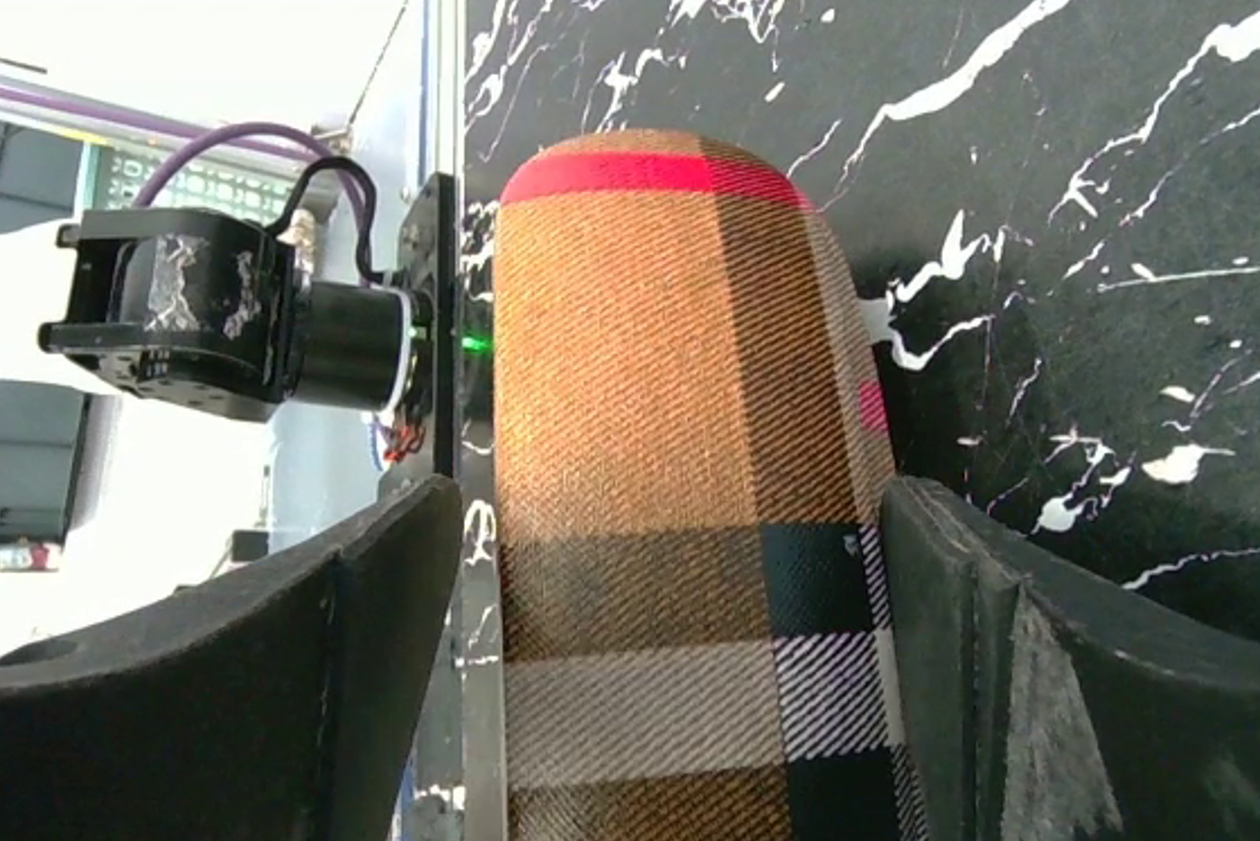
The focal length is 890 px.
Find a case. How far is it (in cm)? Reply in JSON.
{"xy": [675, 406], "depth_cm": 13.5}
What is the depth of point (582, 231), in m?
0.15
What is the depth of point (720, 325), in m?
0.14
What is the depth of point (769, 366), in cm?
14.1
